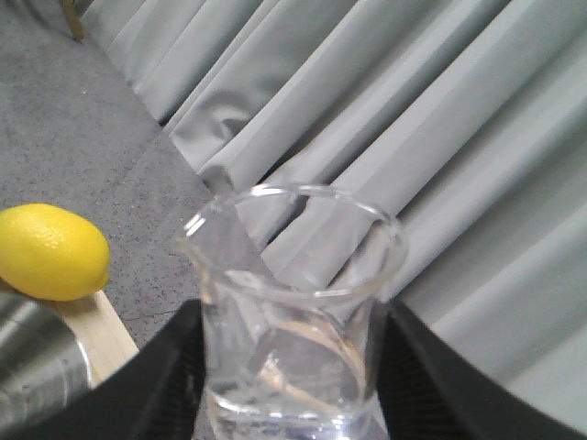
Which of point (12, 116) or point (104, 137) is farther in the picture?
point (104, 137)

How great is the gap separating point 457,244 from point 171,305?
363 mm

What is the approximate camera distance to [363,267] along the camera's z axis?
0.13m

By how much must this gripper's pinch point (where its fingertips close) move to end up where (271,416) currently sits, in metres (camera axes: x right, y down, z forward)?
(-0.007, 0.017, -0.011)

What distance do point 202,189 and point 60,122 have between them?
0.23m

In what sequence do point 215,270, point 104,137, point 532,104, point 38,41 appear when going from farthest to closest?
point 38,41, point 104,137, point 532,104, point 215,270

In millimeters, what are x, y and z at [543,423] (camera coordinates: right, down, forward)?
(36, 31, 65)

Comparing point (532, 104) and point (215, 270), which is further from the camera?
point (532, 104)

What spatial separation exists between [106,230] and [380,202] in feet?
1.11

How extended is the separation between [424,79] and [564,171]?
20.4 centimetres

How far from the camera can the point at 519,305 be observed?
52.8 centimetres

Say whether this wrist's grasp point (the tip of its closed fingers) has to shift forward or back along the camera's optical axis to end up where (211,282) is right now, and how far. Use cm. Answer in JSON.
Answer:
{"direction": "back", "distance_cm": 2.1}

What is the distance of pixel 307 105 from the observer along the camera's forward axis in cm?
66.5

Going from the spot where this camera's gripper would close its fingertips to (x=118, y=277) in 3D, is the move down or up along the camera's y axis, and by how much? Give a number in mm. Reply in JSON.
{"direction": "down", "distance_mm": 34}

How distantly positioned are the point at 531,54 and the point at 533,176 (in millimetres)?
146

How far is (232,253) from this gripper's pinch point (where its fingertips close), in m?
0.03

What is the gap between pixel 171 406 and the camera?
0.08 metres

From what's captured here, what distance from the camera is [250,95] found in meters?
0.73

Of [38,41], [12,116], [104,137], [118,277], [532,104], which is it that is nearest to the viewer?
[118,277]

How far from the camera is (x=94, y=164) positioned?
0.56m

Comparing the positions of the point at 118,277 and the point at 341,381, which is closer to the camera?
the point at 341,381

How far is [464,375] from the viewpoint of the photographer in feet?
0.26

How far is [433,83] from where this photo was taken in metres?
0.58

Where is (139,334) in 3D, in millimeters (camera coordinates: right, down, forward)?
(-142, 112, 409)

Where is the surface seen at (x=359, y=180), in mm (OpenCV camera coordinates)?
(86, -41, 612)

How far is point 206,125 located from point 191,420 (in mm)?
702

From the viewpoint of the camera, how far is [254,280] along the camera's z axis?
0.533 feet
